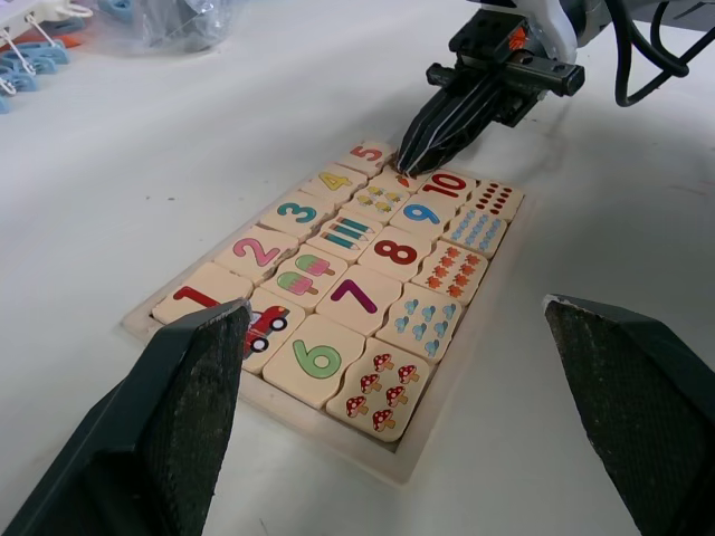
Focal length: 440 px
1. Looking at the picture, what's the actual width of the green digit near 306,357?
Roughly 0.7 inches
